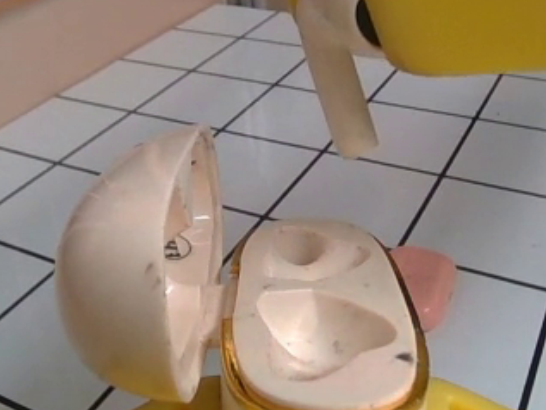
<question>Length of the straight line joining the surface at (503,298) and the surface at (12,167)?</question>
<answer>40.5cm</answer>
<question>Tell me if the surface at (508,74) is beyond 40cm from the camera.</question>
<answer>Yep</answer>
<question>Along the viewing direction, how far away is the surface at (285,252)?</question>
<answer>9.3cm</answer>
